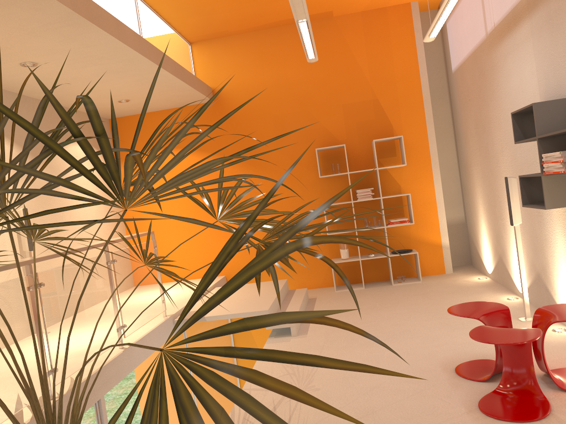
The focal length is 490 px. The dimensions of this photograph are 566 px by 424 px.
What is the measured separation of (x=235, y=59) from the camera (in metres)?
7.19

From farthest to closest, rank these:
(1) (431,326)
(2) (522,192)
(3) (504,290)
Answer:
(3) (504,290) > (1) (431,326) > (2) (522,192)

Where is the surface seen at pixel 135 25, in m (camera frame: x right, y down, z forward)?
(-1.59, -2.02, 5.28)

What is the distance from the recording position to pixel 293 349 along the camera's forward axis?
4551mm

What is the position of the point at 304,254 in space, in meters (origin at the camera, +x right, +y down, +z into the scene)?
(0.32, 0.62, 7.21)

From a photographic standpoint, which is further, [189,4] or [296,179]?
[296,179]

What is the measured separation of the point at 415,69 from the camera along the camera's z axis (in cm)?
688

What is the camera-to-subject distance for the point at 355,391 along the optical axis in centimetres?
343

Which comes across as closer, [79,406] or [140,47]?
[79,406]

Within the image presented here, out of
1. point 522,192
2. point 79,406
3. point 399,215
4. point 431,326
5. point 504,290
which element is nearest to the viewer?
point 79,406

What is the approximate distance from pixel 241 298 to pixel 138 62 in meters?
2.82

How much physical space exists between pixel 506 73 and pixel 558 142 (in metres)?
1.45

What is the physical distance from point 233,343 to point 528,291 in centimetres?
423

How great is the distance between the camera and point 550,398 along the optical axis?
2.94 metres

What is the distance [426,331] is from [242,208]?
99.7 inches

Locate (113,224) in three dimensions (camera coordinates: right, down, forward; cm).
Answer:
(-248, 18, 719)

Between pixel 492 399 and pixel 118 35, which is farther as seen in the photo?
pixel 118 35

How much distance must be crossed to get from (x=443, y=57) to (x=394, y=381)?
541cm

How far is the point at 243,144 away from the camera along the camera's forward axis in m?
7.24

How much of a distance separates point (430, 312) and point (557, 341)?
4.67 feet

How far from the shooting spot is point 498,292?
18.2 ft

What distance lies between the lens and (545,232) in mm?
4314

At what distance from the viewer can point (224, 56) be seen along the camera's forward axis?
721 cm
